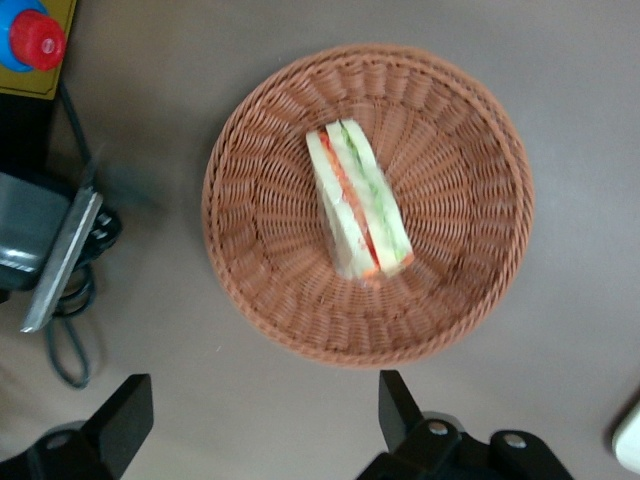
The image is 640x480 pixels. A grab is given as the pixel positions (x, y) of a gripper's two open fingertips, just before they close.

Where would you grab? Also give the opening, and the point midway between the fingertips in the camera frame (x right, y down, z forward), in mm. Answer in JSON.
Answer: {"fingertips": [[310, 224], [419, 191]], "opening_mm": 89, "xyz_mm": [32, -29, 306]}

